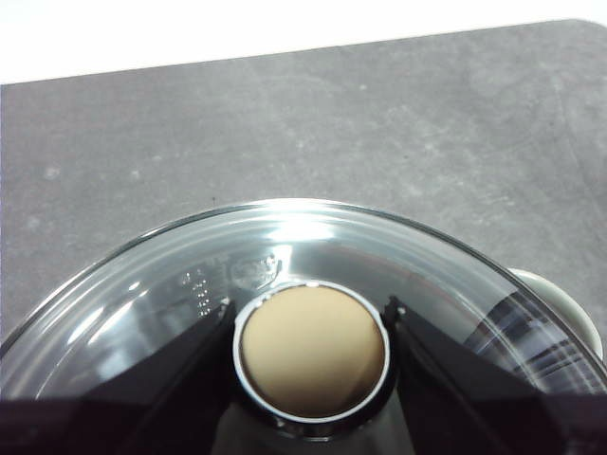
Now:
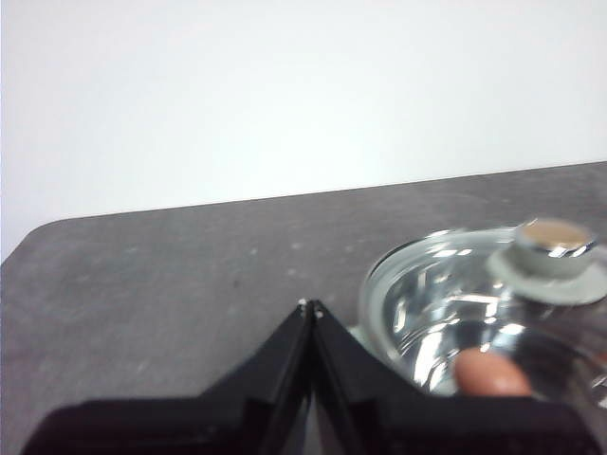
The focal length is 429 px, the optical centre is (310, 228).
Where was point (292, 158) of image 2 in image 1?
[55, 19]
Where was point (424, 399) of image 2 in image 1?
on the gripper
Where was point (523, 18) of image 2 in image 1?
out of view
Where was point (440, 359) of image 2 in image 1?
hidden
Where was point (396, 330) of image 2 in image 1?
hidden
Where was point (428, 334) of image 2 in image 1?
hidden
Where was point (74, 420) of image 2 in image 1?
on the gripper
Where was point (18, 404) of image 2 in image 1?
out of view
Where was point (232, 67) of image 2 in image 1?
out of view
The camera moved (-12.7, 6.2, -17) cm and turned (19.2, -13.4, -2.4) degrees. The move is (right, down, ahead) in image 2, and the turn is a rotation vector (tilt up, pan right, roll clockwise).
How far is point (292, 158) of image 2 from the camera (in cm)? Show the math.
Match in image 1: (55, 19)
Lens distortion: small
Without the rotation = (55, 19) rotated by (-19.2, 13.4, 2.4) degrees = (197, 182)
Disparity in x = 197 - 292 = -95 px
Pixels from centre = 197 - 310 = -113 px
Depth = (focal length * move right - pixels from centre * move ahead) / disparity = (429 * (-12.7) - (-113) * (-17)) / (-95) = (-5448.3 - 1921) / (-95) = -7369.3 / (-95) = 77.6 cm
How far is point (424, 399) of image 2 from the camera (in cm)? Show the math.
Match in image 1: it moves with the camera, so can't triangulate
Depth by eye ~ 5.7 cm
